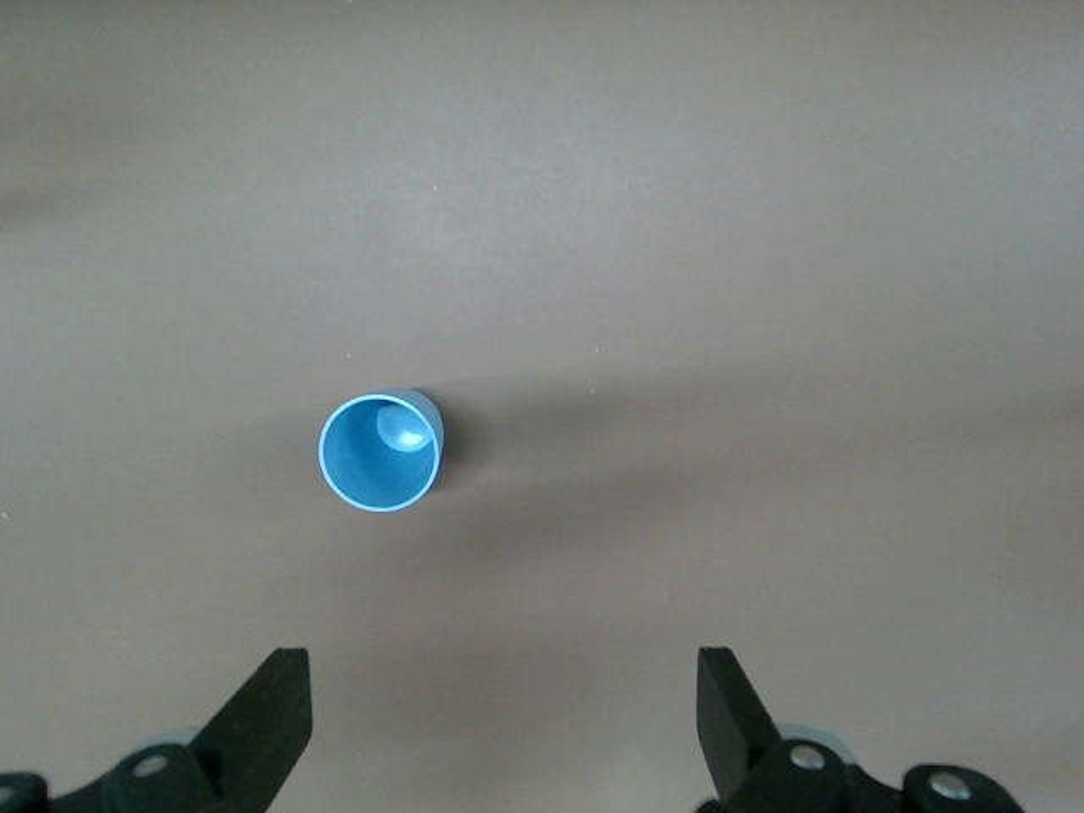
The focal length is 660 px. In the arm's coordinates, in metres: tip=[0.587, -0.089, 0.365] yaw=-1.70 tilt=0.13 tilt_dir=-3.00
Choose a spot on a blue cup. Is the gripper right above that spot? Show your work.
Blue cup: at (381, 441)
Spot straight below the gripper: (518, 393)
Gap right in the image ≈ -0.108 m
Gap up in the image ≈ -0.033 m
Image right, in the arm's axes = (cos(yaw), sin(yaw)) = (cos(-1.70), sin(-1.70)) = (-0.129, -0.992)
Image up, in the arm's axes = (-sin(yaw), cos(yaw)) = (0.992, -0.129)
Move = gap right × image right + gap up × image up = -0.108 × (-0.129, -0.992) + (-0.033) × (0.992, -0.129) = (-0.019, 0.111) m
Goal = tip + move = (0.587, -0.089) + (-0.019, 0.111) = (0.568, 0.022) m
Distance to move = √((-0.019)² + 0.111²) = 0.113 m
Lined up (within 0.02 m)? 0.113 ≥ 0.02, so no
